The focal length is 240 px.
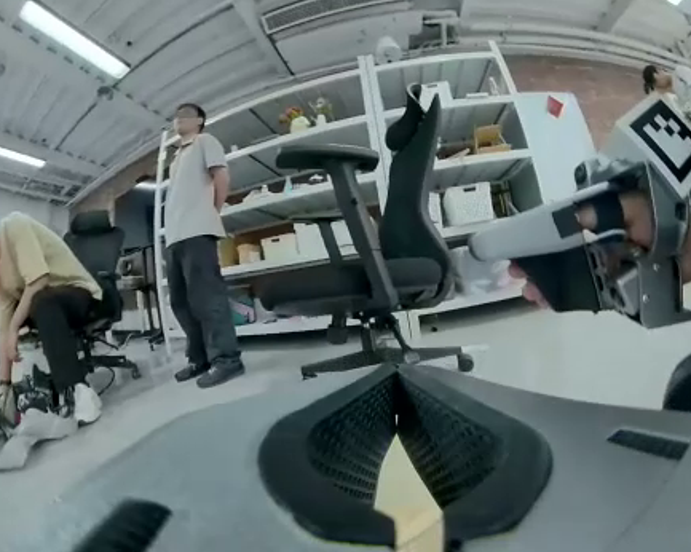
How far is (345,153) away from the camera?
496 millimetres

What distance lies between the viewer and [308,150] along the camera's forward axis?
0.48m

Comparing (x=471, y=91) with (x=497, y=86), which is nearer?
(x=497, y=86)

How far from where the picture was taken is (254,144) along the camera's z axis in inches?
88.09

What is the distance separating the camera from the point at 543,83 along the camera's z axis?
4.922ft

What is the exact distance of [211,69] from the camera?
6.898ft

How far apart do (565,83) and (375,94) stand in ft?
7.60

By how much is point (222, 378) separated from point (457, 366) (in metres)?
1.13

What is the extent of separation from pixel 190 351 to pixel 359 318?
3.651ft

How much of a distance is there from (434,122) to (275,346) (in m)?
1.70

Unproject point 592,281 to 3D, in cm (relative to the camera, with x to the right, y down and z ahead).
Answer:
(18.9, 1.1, 12.8)

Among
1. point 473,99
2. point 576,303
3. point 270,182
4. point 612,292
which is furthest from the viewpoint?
point 270,182

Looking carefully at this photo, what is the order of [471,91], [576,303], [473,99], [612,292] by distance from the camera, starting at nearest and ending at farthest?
[612,292] → [576,303] → [473,99] → [471,91]

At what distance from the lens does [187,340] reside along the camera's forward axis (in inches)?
51.41

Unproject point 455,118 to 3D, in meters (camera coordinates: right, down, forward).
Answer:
(0.759, -1.132, 1.381)

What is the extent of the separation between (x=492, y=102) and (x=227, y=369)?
2.25 meters

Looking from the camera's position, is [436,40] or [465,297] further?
[436,40]

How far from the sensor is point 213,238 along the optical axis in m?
1.25

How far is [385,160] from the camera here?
135.5 centimetres

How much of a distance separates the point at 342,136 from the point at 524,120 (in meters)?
1.28

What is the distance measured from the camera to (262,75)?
2.35m

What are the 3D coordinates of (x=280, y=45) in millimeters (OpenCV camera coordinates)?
(-718, -2082, 1661)
